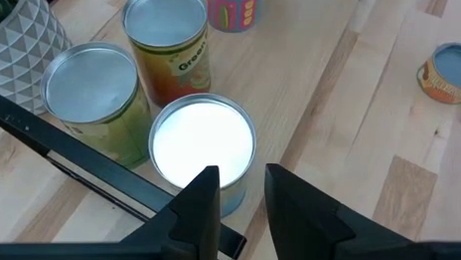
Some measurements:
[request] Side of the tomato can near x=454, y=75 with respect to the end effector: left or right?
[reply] right
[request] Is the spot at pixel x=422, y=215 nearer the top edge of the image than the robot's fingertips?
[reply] no
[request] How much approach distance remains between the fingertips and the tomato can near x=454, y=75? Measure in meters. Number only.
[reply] 0.263
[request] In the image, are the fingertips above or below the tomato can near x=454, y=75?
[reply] below
